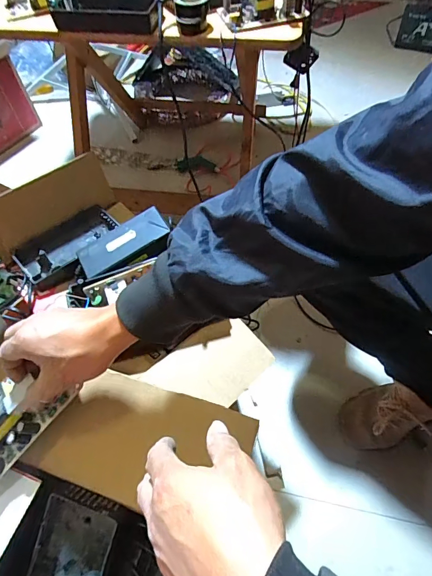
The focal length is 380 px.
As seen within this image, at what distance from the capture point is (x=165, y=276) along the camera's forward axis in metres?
0.338

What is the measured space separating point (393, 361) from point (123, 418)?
0.427 meters

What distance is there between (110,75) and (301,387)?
0.935 metres

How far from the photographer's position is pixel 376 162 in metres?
0.239

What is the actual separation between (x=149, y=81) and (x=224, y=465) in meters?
1.381

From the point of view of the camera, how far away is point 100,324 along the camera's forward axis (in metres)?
0.364

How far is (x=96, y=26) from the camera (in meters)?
0.524

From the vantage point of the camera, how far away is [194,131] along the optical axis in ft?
4.423

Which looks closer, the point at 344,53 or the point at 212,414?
the point at 212,414

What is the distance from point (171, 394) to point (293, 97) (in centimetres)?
125.4

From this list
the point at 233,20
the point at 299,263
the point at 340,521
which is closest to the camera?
the point at 299,263

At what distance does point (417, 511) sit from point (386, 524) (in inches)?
2.40

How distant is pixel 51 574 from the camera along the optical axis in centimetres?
50.8

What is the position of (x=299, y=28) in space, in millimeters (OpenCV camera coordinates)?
(121, -379, 523)

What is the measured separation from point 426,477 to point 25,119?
1.478 m

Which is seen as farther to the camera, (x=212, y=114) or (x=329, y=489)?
(x=212, y=114)

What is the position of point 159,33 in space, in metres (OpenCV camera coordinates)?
(-0.079, -0.359, 0.518)

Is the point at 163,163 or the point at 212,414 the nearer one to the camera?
the point at 212,414

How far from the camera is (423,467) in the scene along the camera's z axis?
27.66 inches

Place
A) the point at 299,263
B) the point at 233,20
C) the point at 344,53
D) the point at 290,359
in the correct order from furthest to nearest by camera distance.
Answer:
the point at 344,53
the point at 290,359
the point at 233,20
the point at 299,263

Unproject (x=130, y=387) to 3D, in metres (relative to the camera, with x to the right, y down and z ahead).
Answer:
(-0.104, 0.122, 0.480)

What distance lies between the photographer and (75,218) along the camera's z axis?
2.267 feet

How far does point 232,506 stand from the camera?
0.760 feet
